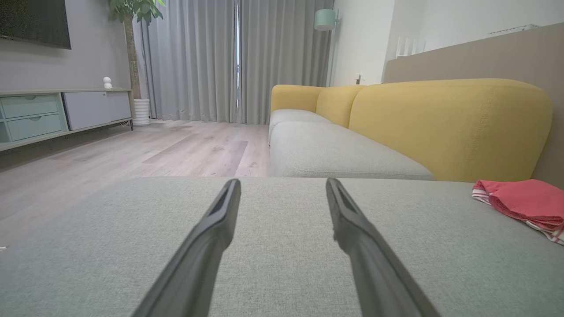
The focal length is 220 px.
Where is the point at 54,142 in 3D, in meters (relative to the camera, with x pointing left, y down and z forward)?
(2.182, -0.244, 1.965)

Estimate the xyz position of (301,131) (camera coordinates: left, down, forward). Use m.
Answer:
(-0.108, -0.200, 1.183)

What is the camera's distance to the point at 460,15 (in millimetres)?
1349

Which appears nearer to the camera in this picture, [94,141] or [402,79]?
[402,79]

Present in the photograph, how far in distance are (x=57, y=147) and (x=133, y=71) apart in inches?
57.28

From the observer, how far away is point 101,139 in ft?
7.085

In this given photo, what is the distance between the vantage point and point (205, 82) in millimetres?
3528

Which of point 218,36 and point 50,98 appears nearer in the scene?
point 50,98

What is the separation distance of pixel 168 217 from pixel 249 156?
158.9 centimetres

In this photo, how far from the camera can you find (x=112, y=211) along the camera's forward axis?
13.46 inches

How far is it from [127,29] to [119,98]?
1.024m

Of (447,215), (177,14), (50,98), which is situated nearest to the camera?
(447,215)

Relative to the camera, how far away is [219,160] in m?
1.782

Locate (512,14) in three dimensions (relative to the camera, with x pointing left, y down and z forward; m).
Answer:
(-1.192, -0.795, 1.013)

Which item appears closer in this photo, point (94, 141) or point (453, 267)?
point (453, 267)

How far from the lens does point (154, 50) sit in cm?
332.9

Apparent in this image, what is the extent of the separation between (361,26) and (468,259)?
265.0cm

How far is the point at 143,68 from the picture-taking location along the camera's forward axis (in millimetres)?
3398

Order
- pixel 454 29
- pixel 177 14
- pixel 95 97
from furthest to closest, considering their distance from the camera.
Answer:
pixel 177 14, pixel 95 97, pixel 454 29

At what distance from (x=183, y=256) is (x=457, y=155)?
91.9 cm

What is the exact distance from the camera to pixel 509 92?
0.629 m

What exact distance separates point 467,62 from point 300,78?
2791mm

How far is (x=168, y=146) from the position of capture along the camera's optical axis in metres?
2.072
